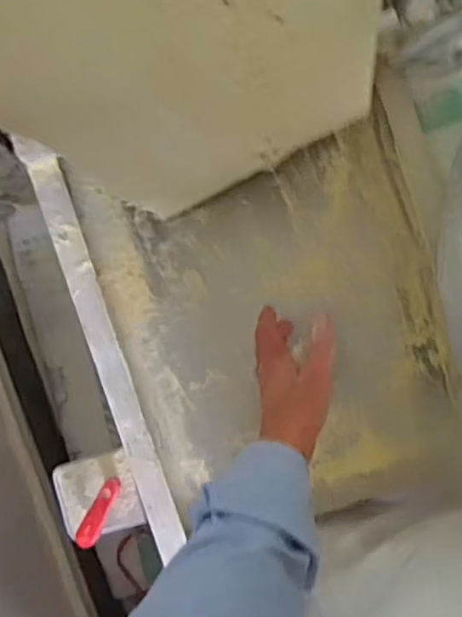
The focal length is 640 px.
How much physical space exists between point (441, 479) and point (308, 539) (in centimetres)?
33.4

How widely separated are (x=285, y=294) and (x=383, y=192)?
0.171 meters

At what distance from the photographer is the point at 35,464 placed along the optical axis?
1.181 m

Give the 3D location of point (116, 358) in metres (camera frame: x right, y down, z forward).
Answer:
(-0.128, 0.059, 0.747)

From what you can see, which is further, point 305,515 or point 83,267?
point 83,267

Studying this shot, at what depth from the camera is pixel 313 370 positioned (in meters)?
0.505

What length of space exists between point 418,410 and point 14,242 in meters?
0.926

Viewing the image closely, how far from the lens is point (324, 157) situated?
30.88 inches

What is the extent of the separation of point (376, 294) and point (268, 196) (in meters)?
0.179

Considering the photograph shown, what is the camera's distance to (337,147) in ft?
2.569

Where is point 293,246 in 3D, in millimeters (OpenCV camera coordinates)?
(79, -75, 789)

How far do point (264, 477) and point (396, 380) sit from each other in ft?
1.153

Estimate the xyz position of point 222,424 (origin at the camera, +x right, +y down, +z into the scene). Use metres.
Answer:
(-0.008, 0.144, 0.788)

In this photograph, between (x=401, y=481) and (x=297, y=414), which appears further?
(x=401, y=481)

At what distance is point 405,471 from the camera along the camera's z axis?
0.761m

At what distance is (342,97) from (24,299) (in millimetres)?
947

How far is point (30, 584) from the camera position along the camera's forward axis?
1.031m

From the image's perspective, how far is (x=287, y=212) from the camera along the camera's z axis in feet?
2.584

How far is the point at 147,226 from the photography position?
80.4 cm

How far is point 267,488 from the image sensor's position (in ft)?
1.573
